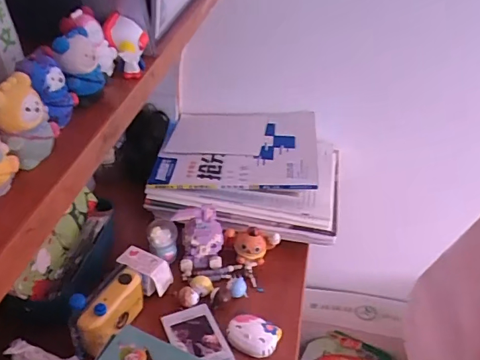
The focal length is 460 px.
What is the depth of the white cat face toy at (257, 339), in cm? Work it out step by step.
Endpoints: (227, 324), (276, 346)
Actual span ≈ 6.9 cm
Apparent span = √((276 - 227)² + (346 - 324)²) = 54 px
Distance from the camera = focal length × actual span / apparent span = 460 × 6.9 / 54 = 58.8 cm
